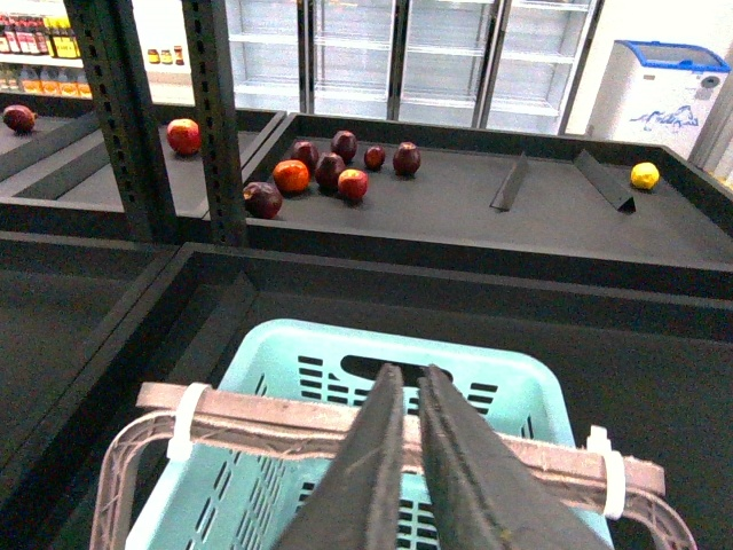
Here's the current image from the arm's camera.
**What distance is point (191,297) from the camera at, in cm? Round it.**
75

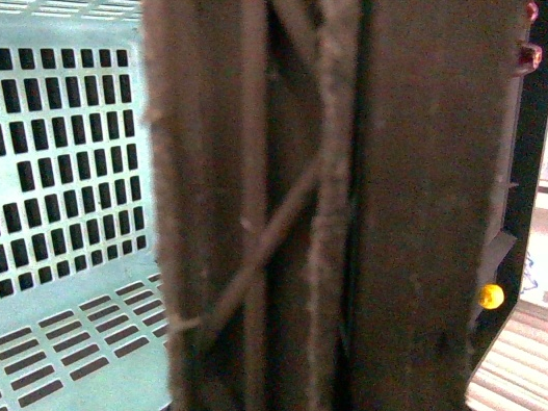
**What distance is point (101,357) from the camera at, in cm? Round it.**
27

